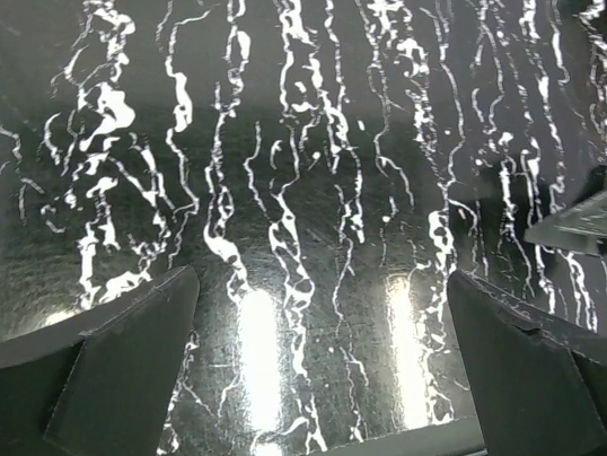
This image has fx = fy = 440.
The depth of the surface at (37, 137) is 33.9 cm.
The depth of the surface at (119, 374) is 9.8 cm.
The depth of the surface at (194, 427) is 34.2 cm.
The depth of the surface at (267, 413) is 36.0 cm.
